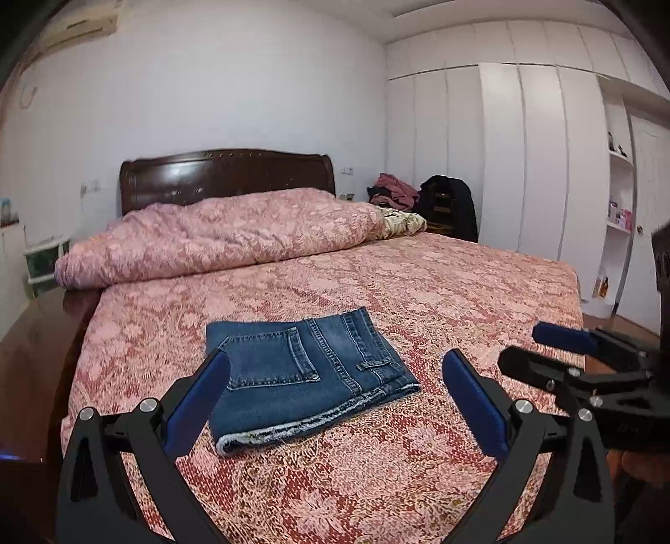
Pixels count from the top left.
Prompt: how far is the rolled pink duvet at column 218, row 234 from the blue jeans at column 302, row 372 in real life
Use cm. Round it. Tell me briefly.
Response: Looks like 76cm.

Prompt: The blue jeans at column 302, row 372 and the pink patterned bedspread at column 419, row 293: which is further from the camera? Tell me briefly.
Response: Looks like the pink patterned bedspread.

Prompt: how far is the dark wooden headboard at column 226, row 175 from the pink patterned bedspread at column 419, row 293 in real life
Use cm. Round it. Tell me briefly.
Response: It's about 169cm.

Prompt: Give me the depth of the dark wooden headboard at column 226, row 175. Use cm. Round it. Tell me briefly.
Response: About 170cm.

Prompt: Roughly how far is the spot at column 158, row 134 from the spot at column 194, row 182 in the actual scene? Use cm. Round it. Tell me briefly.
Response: About 52cm, straight-line.

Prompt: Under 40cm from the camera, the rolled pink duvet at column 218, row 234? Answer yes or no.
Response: No

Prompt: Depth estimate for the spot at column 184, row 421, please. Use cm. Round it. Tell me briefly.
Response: The spot at column 184, row 421 sits about 6cm away.

